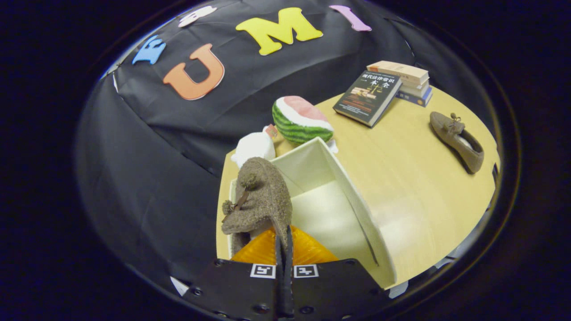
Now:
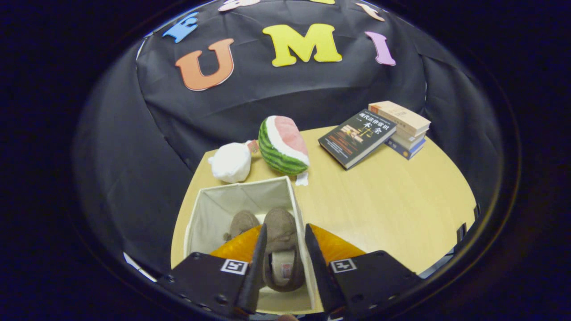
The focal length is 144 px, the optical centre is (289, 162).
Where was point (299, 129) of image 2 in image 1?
[311, 103]
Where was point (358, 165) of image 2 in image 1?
[380, 120]
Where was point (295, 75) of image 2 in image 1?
[286, 58]
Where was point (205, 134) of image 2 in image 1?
[220, 138]
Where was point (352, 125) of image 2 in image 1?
[360, 86]
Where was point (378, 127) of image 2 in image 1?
[385, 82]
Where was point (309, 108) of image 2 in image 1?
[312, 84]
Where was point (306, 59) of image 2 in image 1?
[290, 42]
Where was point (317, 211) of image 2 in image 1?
[359, 173]
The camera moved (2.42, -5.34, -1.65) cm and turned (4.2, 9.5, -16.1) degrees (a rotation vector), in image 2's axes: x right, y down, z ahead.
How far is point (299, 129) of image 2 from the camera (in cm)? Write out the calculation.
In image 1: (311, 103)
Lens distortion: too large to triangulate
Depth ≈ 77.0 cm
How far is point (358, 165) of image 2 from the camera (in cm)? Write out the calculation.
In image 1: (380, 120)
Lens distortion: too large to triangulate
Depth ≈ 46.3 cm
